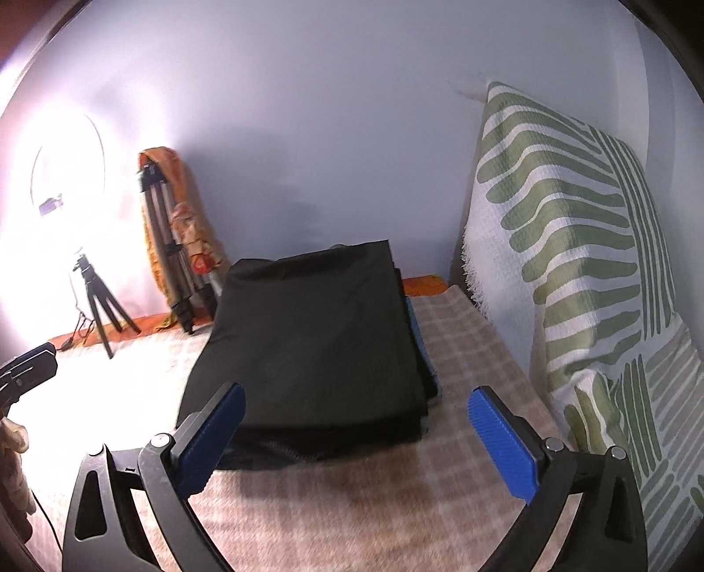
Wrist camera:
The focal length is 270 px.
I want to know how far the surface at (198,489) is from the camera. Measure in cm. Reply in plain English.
Relative to the camera, the surface at (198,489) sits at a depth of 6.3 centimeters.
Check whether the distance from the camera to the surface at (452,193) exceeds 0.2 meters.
Yes
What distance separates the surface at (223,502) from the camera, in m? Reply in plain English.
The camera is separated from the surface at (223,502) by 0.205 meters.
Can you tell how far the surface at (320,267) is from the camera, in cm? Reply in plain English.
The estimated depth of the surface at (320,267) from the camera is 31.1 centimeters.
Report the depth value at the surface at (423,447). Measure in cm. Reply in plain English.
The surface at (423,447) is at a depth of 25.9 centimeters.
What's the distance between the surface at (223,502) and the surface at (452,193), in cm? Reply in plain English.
From the surface at (223,502) to the surface at (452,193) it is 58.2 centimeters.
